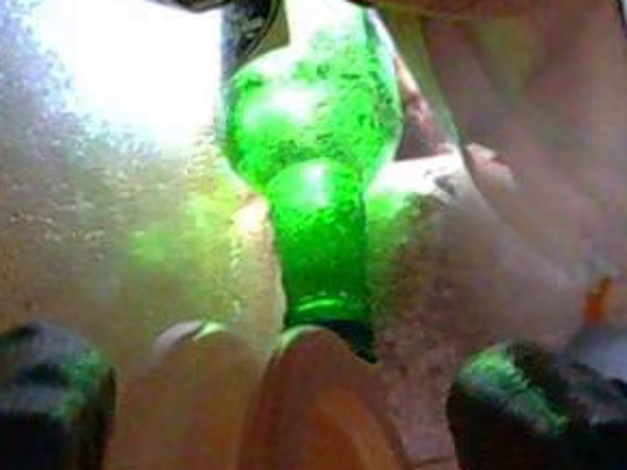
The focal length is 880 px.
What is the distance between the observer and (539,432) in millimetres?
80

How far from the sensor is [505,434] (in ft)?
0.29

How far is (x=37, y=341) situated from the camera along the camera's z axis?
90 mm

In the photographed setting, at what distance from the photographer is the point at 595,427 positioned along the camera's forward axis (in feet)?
0.25

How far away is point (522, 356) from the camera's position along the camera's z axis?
0.320ft

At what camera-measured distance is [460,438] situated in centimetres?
9.8

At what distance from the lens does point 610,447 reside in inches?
2.93
